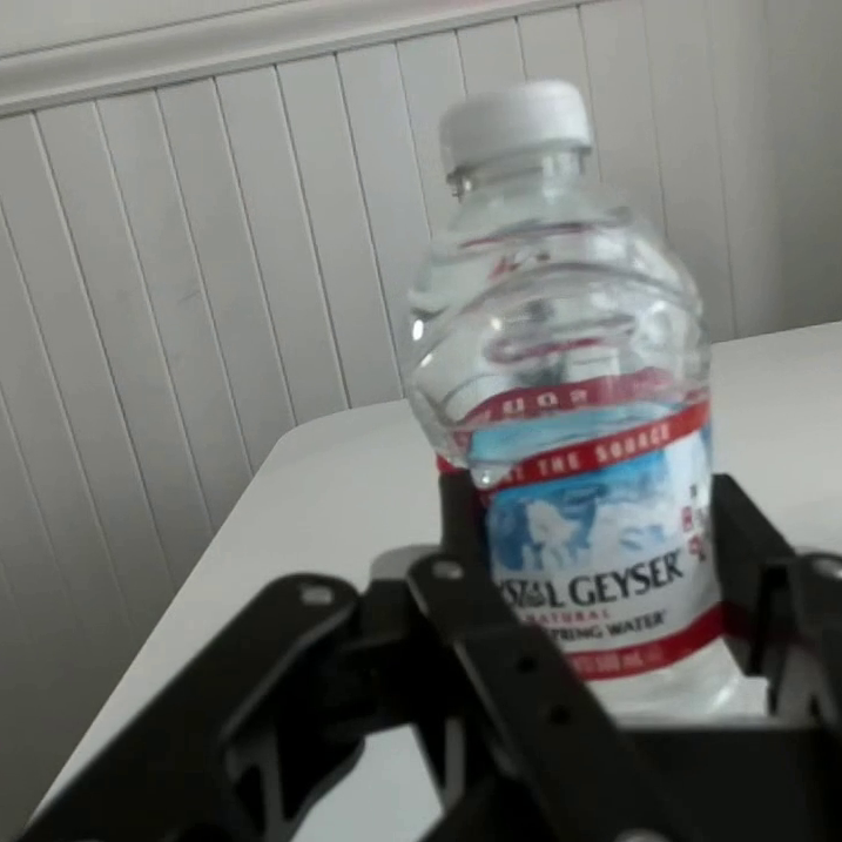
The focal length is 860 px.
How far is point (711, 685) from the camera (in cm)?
15.0
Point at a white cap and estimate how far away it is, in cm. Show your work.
Position in the image: (519, 119)
Endpoints: (440, 137), (585, 109)
Apparent size = √((585 - 440)² + (137 - 109)²) = 148 px
Real size ≈ 2.8 cm
Depth = focal length · real size / apparent size = 860 · 2.8 / 148 = 16.3 cm
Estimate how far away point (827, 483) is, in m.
0.476
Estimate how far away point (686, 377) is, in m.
0.147
